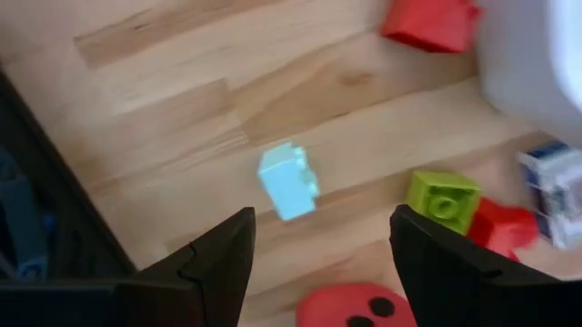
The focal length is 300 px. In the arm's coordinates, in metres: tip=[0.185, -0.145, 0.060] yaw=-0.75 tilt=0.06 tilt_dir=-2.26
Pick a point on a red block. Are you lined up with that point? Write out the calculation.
Red block: pixel (506, 227)
Going straight down, the gripper lands at: (310, 147)
Offset right in the picture ≈ 0.111 m
Offset up in the picture ≈ -0.039 m
Picture right, in the arm's axes = (cos(yaw), sin(yaw)) = (cos(-0.75), sin(-0.75)) = (0.732, -0.682)
Picture up, in the arm's axes = (-sin(yaw), cos(yaw)) = (0.682, 0.732)
Move = offset right * picture right + offset up * picture up = 0.111 * (0.732, -0.682) + (-0.039) * (0.682, 0.732) = (0.055, -0.104) m
New position = tip + move = (0.185, -0.145) + (0.055, -0.104) = (0.240, -0.249) m
Length of the move = sqrt(0.055^2 + (-0.104)^2) = 0.118 m
Lined up (within 0.02 m)? 0.118 >= 0.02, so no
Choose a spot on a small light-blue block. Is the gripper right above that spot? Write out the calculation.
Small light-blue block: pixel (288, 182)
Going straight down, the gripper lands at: (310, 147)
Offset right in the picture ≈ -0.012 m
Offset up in the picture ≈ -0.009 m
Picture right, in the arm's axes = (cos(yaw), sin(yaw)) = (cos(-0.75), sin(-0.75)) = (0.732, -0.682)
Picture up, in the arm's axes = (-sin(yaw), cos(yaw)) = (0.682, 0.732)
Move = offset right * picture right + offset up * picture up = -0.012 * (0.732, -0.682) + (-0.009) * (0.682, 0.732) = (-0.015, 0.002) m
New position = tip + move = (0.185, -0.145) + (-0.015, 0.002) = (0.170, -0.143) m
Length of the move = sqrt((-0.015)^2 + 0.002^2) = 0.015 m
Lined up (within 0.02 m)? 0.015 < 0.02, so yes
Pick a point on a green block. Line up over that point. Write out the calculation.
Green block: pixel (442, 200)
Going straight down, the gripper lands at: (310, 147)
Offset right in the picture ≈ 0.076 m
Offset up in the picture ≈ -0.025 m
Picture right, in the arm's axes = (cos(yaw), sin(yaw)) = (cos(-0.75), sin(-0.75)) = (0.732, -0.682)
Picture up, in the arm's axes = (-sin(yaw), cos(yaw)) = (0.682, 0.732)
Move = offset right * picture right + offset up * picture up = 0.076 * (0.732, -0.682) + (-0.025) * (0.682, 0.732) = (0.039, -0.070) m
New position = tip + move = (0.185, -0.145) + (0.039, -0.070) = (0.224, -0.215) m
Length of the move = sqrt(0.039^2 + (-0.070)^2) = 0.080 m
Already lined up (within 0.02 m)? 0.080 >= 0.02, so no
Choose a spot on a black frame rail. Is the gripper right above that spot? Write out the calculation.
Black frame rail: pixel (55, 209)
Going straight down, the gripper lands at: (310, 147)
Offset right in the picture ≈ -0.149 m
Offset up in the picture ≈ -0.029 m
Picture right, in the arm's axes = (cos(yaw), sin(yaw)) = (cos(-0.75), sin(-0.75)) = (0.732, -0.682)
Picture up, in the arm's axes = (-sin(yaw), cos(yaw)) = (0.682, 0.732)
Move = offset right * picture right + offset up * picture up = -0.149 * (0.732, -0.682) + (-0.029) * (0.682, 0.732) = (-0.129, 0.080) m
New position = tip + move = (0.185, -0.145) + (-0.129, 0.080) = (0.056, -0.065) m
Length of the move = sqrt((-0.129)^2 + 0.080^2) = 0.152 m
Lined up (within 0.02 m)? 0.152 >= 0.02, so no
